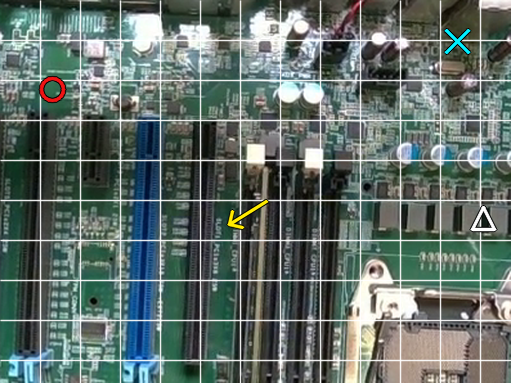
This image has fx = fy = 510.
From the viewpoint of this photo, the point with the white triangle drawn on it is 7.8 inches away.
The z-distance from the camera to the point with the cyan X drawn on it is 8.2 inches.
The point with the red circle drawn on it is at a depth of 7.6 inches.
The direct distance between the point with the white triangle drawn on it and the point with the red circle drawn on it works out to 6.8 inches.
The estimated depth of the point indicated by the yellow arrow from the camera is 7.6 inches.
